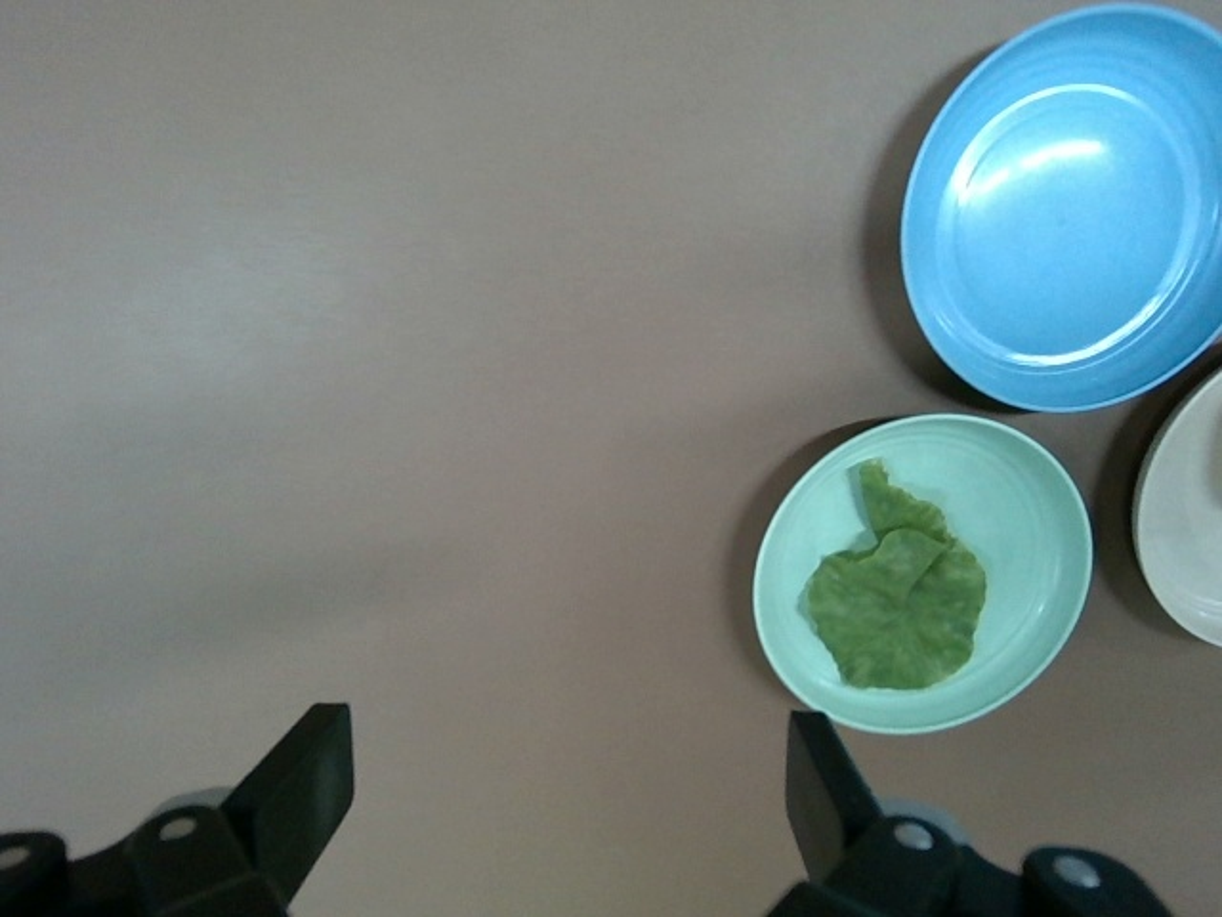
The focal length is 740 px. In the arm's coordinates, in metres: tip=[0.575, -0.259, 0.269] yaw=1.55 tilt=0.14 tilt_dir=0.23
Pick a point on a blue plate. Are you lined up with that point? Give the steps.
Blue plate: pixel (1062, 239)
Going straight down, the gripper lands at: (582, 468)
Offset right in the image ≈ 0.268 m
Offset up in the image ≈ 0.125 m
Image right, in the arm's axes = (cos(yaw), sin(yaw)) = (cos(1.55), sin(1.55)) = (0.021, 1.000)
Image up, in the arm's axes = (-sin(yaw), cos(yaw)) = (-1.000, 0.021)
Move = offset right × image right + offset up × image up = 0.268 × (0.021, 1.000) + 0.125 × (-1.000, 0.021) = (-0.119, 0.271) m
Goal = tip + move = (0.575, -0.259) + (-0.119, 0.271) = (0.456, 0.012) m
Length of the move = √((-0.119)² + 0.271²) = 0.296 m
Lined up (within 0.02 m)? 0.296 ≥ 0.02, so no
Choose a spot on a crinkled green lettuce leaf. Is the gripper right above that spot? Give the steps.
Crinkled green lettuce leaf: pixel (892, 610)
Going straight down, the gripper lands at: (582, 468)
Offset right in the image ≈ 0.186 m
Offset up in the image ≈ -0.091 m
Image right, in the arm's axes = (cos(yaw), sin(yaw)) = (cos(1.55), sin(1.55)) = (0.021, 1.000)
Image up, in the arm's axes = (-sin(yaw), cos(yaw)) = (-1.000, 0.021)
Move = offset right × image right + offset up × image up = 0.186 × (0.021, 1.000) + (-0.091) × (-1.000, 0.021) = (0.095, 0.184) m
Goal = tip + move = (0.575, -0.259) + (0.095, 0.184) = (0.670, -0.075) m
Length of the move = √(0.095² + 0.184²) = 0.207 m
Lined up (within 0.02 m)? 0.207 ≥ 0.02, so no
